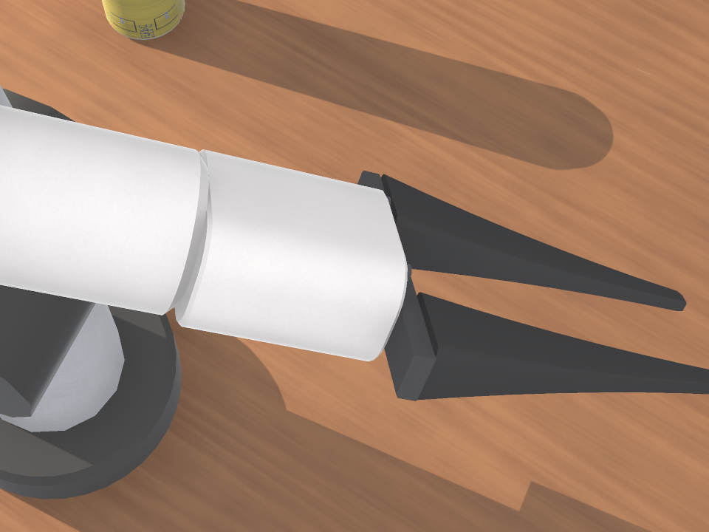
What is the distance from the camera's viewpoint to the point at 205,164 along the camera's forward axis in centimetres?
35.3

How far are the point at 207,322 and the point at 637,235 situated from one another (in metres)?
0.536

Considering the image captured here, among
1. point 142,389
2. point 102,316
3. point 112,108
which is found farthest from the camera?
point 112,108

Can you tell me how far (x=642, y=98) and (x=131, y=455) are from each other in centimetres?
39.8

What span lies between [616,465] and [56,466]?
314mm

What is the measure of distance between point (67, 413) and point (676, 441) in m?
0.345

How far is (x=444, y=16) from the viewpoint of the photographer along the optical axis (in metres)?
0.902

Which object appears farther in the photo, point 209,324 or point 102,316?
point 102,316

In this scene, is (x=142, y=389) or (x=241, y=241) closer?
(x=241, y=241)

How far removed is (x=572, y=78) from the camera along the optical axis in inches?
34.71

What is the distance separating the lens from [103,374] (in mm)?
722

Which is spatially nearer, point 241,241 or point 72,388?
point 241,241

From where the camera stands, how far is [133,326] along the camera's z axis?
2.518ft

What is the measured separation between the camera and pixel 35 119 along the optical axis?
33.5 cm

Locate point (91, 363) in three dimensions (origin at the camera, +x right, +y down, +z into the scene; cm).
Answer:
(-13.6, 5.0, 69.8)

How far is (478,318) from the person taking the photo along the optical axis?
35.8 centimetres

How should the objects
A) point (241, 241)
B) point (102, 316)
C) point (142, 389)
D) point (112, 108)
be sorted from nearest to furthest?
1. point (241, 241)
2. point (102, 316)
3. point (142, 389)
4. point (112, 108)

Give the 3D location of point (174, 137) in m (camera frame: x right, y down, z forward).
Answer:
(-0.115, -0.082, 0.861)

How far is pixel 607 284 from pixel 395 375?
96 mm

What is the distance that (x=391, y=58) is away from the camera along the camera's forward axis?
0.887m

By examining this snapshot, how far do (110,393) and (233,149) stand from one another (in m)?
0.191

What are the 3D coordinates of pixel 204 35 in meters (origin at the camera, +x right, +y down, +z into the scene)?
(-0.099, -0.153, 0.894)

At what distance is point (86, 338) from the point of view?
0.673m
